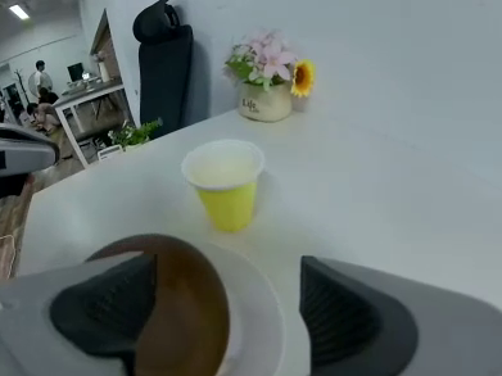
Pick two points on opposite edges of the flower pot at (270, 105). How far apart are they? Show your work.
Physical size ≈ 11.6 cm
Opposite edges: (239, 102), (290, 102)
Apparent size = 290 − 239 = 51 px
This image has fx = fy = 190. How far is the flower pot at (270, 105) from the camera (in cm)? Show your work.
Distance = focal length × physical size / apparent size = 190 × 11.6 / 51 = 43.2 cm
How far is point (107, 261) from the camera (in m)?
0.068
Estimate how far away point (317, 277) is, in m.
0.070
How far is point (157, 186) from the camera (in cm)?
27.2
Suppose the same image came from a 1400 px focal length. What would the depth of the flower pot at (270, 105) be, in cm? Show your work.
Distance = focal length × physical size / apparent size = 1400 × 11.6 / 51 = 318.4 cm
